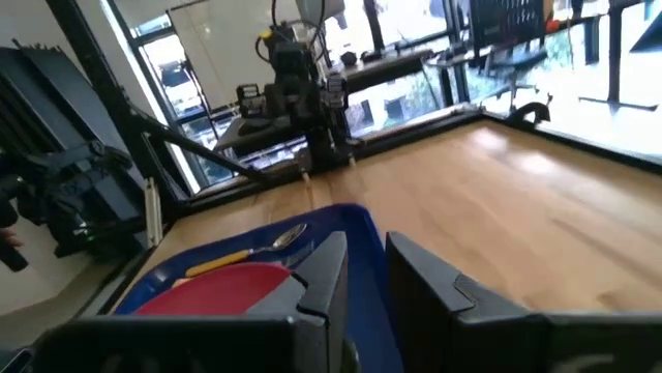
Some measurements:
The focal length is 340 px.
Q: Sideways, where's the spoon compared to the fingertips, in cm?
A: left by 8.7
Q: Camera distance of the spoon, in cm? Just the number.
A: 49.6
